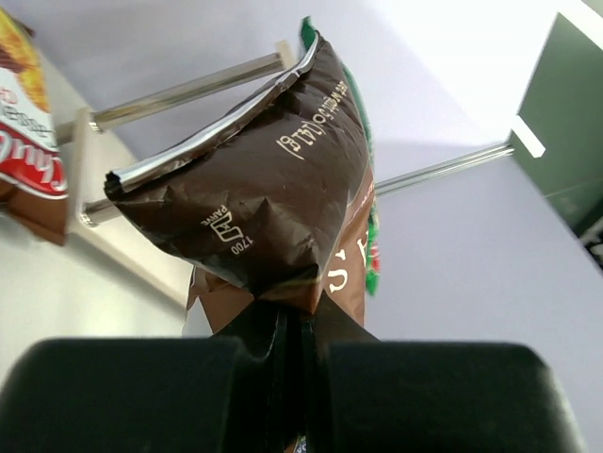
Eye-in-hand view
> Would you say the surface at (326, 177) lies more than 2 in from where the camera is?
Yes
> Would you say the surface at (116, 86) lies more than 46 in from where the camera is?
No
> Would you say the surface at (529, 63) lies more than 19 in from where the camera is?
Yes
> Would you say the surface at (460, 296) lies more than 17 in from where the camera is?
Yes
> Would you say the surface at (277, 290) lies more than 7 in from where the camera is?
No
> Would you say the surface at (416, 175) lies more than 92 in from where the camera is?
No
